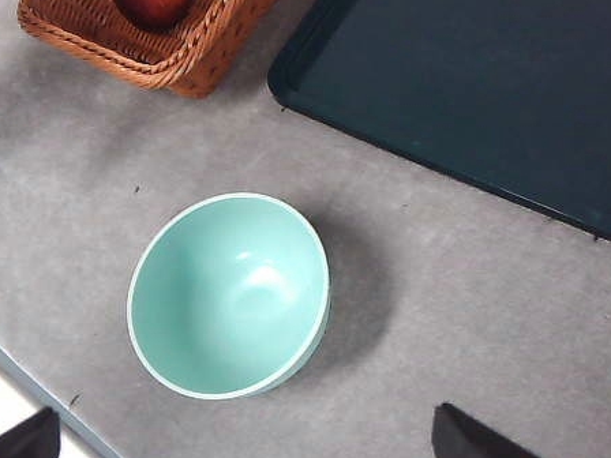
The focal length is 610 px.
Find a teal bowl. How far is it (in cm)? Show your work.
Location: (228, 303)
Edges: (229, 195), (229, 397)
Apparent size = 397 - 195 = 202 px
Real size ~ 11.9 cm
Distance from the camera = focal length * real size / apparent size = 610 * 11.9 / 202 = 35.9 cm
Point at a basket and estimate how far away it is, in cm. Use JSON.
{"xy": [67, 10], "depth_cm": 50.9}
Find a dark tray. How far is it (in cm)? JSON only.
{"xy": [506, 71], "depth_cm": 37.7}
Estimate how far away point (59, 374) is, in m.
0.425
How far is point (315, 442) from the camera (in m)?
0.345
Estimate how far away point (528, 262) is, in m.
0.336
